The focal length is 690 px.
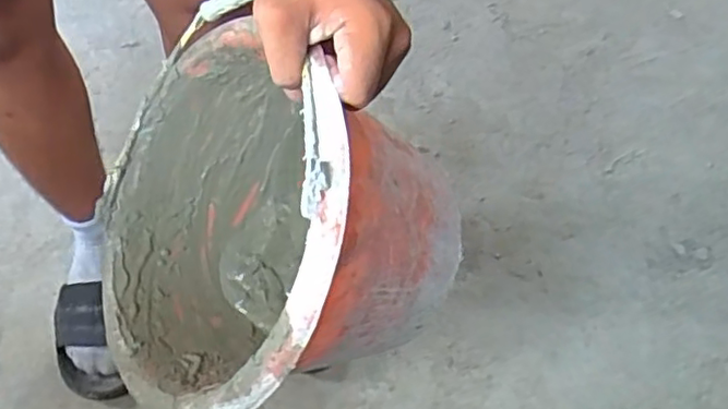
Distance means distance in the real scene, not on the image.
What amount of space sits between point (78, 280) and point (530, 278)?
0.671 m

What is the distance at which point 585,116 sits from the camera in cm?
120.9

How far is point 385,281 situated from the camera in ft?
1.578

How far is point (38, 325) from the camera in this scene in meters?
1.028

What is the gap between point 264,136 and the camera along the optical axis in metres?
0.612

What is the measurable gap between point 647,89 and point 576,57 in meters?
0.141

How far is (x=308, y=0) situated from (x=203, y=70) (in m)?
0.168

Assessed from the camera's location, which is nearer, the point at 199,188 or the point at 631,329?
the point at 199,188

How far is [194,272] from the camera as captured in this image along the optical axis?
1.989 feet

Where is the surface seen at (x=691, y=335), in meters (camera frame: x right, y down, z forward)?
(0.482, 0.193, 1.013)

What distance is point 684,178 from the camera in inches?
45.87

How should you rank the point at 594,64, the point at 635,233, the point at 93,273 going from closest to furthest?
1. the point at 93,273
2. the point at 635,233
3. the point at 594,64

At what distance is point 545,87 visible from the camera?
1244mm

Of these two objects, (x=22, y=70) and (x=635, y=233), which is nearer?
(x=22, y=70)

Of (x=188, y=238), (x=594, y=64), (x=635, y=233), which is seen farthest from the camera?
(x=594, y=64)

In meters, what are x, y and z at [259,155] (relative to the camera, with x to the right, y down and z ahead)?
(-0.096, -0.045, 0.627)

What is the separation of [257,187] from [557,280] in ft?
1.950

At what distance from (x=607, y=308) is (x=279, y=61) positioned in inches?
31.12

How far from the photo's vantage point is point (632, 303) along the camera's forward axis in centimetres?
104.1

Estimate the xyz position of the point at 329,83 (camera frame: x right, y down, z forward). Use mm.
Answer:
(-21, -73, 409)

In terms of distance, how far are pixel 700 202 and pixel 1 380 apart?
3.645 ft

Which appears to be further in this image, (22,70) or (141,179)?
(22,70)

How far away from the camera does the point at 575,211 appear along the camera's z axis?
1.118 meters
